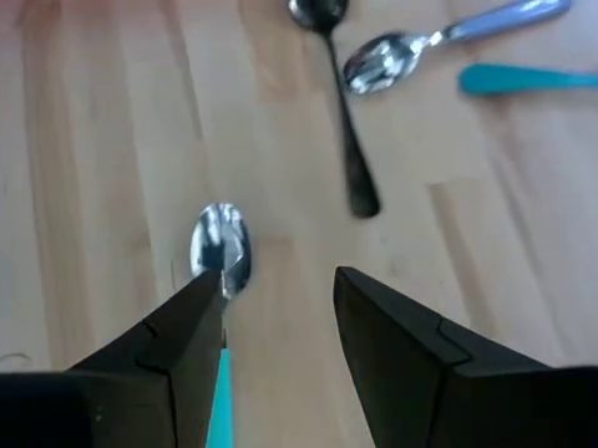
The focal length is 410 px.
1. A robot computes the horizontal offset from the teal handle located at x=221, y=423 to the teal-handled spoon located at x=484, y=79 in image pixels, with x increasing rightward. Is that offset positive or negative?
positive
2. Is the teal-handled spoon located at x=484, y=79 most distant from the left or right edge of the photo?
left
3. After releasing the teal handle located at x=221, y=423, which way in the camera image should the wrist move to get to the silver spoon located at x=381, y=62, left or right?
right
